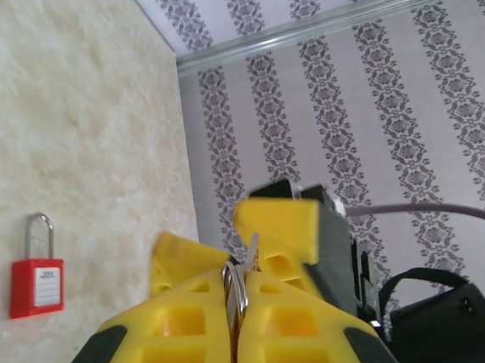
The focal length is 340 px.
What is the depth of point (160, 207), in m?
0.572
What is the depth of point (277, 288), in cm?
8.1
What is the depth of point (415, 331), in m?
0.204
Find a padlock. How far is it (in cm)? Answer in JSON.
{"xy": [37, 277], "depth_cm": 27.3}
